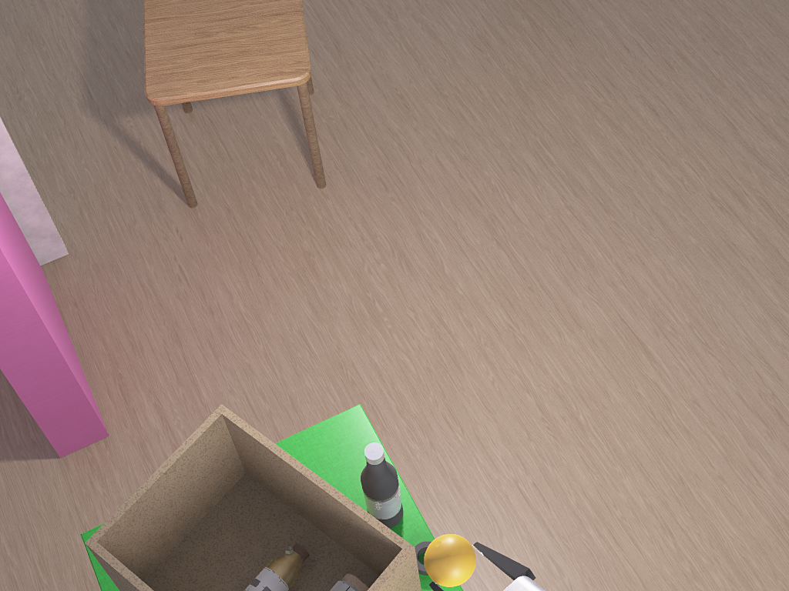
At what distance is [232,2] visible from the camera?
10.844 feet

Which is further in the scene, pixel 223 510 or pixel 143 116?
pixel 143 116

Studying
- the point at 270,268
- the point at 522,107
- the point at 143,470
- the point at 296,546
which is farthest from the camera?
the point at 522,107

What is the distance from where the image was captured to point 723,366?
3075 mm

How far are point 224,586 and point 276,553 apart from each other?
10.0cm

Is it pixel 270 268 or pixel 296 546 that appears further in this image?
pixel 270 268

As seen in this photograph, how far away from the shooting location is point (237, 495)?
207.7cm

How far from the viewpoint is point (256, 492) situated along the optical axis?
6.818 ft

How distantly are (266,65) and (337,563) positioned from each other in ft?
5.218

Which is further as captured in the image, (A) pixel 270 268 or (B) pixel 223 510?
(A) pixel 270 268

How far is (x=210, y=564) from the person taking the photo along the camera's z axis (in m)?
2.009

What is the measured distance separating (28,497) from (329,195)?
1182mm

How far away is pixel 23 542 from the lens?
9.652 feet

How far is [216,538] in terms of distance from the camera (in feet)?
6.677

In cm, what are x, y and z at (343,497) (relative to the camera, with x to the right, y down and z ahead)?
(-7.8, 30.8, 182.4)

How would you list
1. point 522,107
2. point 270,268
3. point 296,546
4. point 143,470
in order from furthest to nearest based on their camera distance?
point 522,107 > point 270,268 > point 143,470 > point 296,546

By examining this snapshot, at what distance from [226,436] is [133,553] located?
237 millimetres

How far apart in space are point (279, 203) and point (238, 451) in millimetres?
1559

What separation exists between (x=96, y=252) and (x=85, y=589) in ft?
3.319

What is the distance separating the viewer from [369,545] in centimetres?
188.5

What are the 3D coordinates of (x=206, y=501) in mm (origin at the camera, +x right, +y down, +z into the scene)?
(-319, 350, 2037)

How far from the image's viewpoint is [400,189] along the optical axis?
3.482m

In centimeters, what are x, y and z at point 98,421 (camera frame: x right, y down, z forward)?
(-74.6, 31.7, 301.9)
